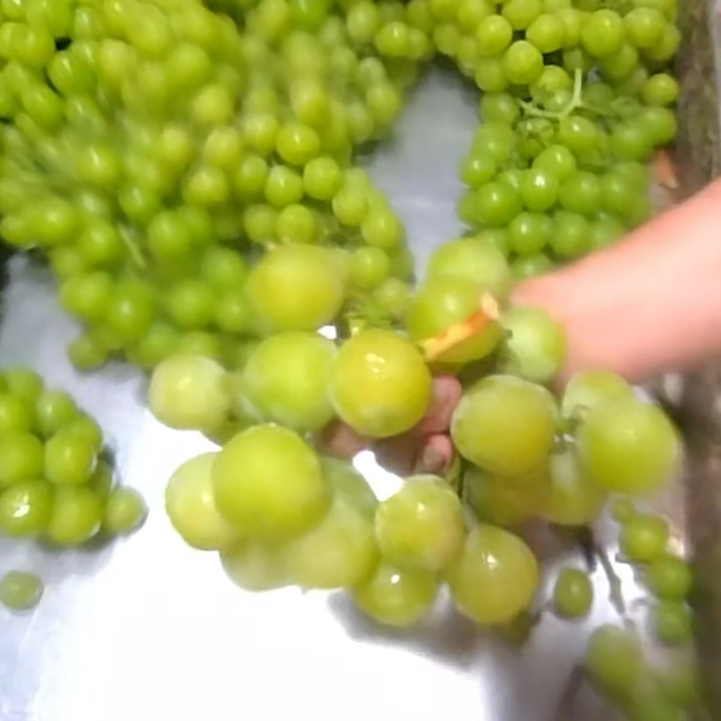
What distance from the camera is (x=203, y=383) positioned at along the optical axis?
0.237 metres

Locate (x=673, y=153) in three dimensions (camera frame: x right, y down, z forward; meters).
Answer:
(0.219, -0.145, 0.546)

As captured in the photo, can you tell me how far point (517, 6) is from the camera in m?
0.528

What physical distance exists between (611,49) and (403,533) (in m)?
0.438

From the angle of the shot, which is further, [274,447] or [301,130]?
[301,130]

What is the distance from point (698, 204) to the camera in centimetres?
33.9

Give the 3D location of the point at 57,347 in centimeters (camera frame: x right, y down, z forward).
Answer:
(-20.6, -0.9, 54.7)

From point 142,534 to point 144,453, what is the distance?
48 millimetres

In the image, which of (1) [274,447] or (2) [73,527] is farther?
(2) [73,527]

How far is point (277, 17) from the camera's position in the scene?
0.565 metres

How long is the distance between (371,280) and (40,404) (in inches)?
8.12

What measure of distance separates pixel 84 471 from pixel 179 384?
231 mm

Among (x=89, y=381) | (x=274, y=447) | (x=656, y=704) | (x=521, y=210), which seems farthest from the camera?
(x=89, y=381)

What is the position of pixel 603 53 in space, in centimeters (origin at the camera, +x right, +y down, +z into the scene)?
(16.8, -21.2, 53.7)

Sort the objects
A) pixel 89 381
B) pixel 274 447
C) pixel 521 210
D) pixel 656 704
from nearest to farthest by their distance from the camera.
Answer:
1. pixel 274 447
2. pixel 656 704
3. pixel 521 210
4. pixel 89 381

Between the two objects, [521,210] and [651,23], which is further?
[651,23]

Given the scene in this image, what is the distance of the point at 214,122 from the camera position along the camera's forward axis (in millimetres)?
504

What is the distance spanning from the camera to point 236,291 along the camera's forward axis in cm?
47.4

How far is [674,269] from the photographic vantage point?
0.330 meters

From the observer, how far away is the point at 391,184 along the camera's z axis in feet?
1.885

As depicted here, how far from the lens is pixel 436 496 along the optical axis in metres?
0.227

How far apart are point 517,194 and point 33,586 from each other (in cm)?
36.0

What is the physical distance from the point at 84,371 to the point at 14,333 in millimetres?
73
